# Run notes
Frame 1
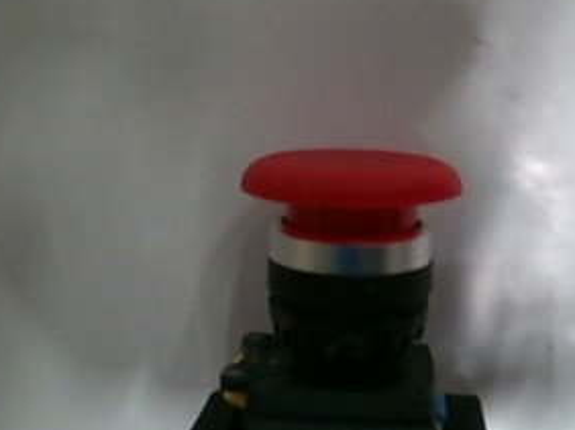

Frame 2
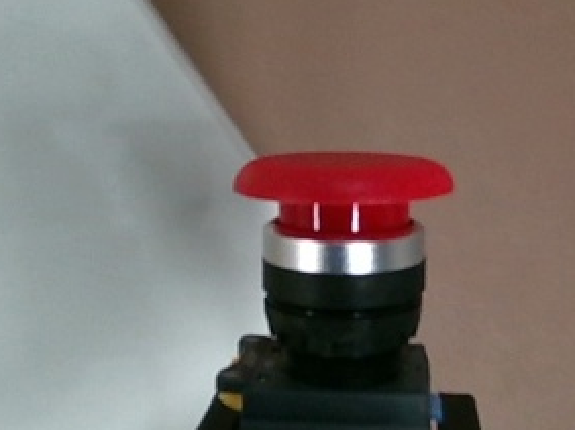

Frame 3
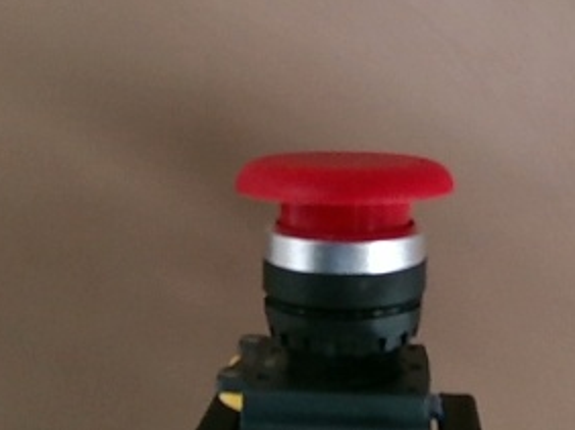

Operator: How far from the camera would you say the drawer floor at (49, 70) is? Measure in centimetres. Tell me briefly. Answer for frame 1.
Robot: That's 18.3cm.
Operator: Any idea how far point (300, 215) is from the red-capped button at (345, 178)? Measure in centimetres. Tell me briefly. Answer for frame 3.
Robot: My estimate is 1.1cm.
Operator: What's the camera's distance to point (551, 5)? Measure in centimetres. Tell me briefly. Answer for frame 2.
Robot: Its depth is about 42.9cm.
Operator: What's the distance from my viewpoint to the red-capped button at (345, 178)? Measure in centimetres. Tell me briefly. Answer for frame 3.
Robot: Depth: 14.4cm.
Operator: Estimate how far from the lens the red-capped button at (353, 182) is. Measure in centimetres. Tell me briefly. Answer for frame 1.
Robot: Maybe 14.1cm.
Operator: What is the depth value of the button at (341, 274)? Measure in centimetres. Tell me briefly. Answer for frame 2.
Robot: Close to 14.1cm.
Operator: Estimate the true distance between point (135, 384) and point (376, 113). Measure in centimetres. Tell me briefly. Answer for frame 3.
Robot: Around 15.9cm.
